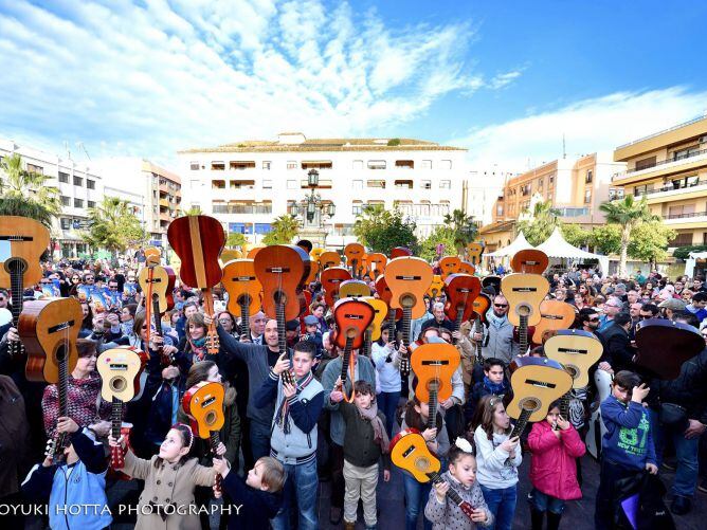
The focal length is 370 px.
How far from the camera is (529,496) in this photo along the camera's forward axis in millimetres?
4000

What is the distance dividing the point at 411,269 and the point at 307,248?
289 inches

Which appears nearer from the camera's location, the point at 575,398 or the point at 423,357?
the point at 423,357

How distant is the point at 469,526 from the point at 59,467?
3305mm

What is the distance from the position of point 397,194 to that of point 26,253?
46947mm

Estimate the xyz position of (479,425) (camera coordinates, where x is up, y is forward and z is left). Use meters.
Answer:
(-1.54, 3.59, -1.20)

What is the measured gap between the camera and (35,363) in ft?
9.30

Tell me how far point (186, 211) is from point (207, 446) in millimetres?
47787

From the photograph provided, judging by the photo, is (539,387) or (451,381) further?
(451,381)

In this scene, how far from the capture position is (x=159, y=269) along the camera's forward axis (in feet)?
14.7

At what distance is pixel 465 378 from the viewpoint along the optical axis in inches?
206

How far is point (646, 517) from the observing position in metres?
3.34

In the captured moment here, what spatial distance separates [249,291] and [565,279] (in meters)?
15.2

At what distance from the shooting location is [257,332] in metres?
5.44

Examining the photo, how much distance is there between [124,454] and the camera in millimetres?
2788

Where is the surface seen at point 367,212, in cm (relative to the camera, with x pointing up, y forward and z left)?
(476, 3320, -122)

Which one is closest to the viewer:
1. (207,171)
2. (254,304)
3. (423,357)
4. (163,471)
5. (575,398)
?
(163,471)

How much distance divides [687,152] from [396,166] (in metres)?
28.7

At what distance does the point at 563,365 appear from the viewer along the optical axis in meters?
3.76

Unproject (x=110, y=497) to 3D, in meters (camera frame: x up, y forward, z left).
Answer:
(-2.53, 3.90, 2.64)

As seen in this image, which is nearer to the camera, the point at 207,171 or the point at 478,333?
the point at 478,333

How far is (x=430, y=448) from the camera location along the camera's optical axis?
3.32 meters

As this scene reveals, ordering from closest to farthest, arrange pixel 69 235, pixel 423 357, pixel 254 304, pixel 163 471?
pixel 163 471 < pixel 423 357 < pixel 254 304 < pixel 69 235
